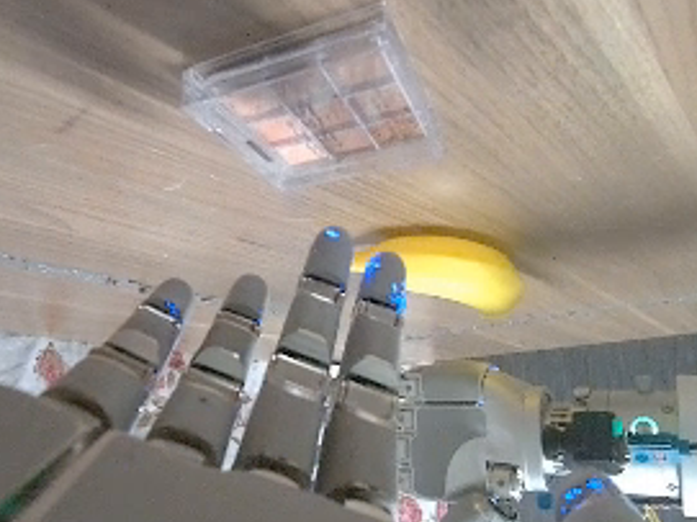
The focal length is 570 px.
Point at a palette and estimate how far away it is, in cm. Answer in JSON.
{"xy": [304, 96], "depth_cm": 18.4}
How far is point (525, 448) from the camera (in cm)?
34.9
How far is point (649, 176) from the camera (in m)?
0.27
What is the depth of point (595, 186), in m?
0.27
